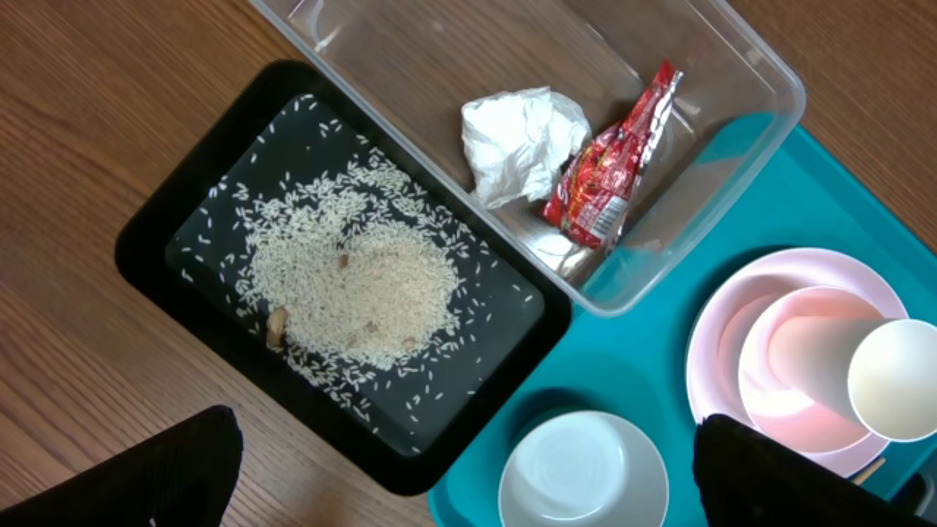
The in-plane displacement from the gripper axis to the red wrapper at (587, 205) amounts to 8.0 centimetres to the right and 3.5 centimetres down.
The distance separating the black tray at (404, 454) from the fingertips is 29.7 centimetres.
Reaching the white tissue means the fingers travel 3.5 centimetres to the right, 1.7 centimetres up and 24.7 centimetres forward.
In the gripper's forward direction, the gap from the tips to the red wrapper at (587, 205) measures 24.2 centimetres.
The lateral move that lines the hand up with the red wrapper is 8.0 centimetres to the right.
